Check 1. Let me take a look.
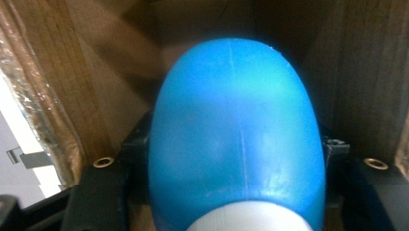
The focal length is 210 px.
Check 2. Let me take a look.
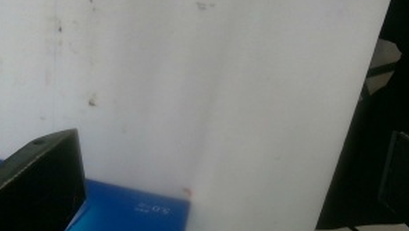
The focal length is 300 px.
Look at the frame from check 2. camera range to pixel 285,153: 304 mm.
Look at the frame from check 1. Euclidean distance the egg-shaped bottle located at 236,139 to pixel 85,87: 56 mm.
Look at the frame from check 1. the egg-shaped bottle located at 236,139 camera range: 75 mm.
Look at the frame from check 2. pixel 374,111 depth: 400 mm.
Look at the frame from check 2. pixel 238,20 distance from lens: 279 mm.
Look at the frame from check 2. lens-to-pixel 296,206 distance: 317 mm.
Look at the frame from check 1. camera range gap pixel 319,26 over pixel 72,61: 28 mm.
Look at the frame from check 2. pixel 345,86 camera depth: 285 mm.
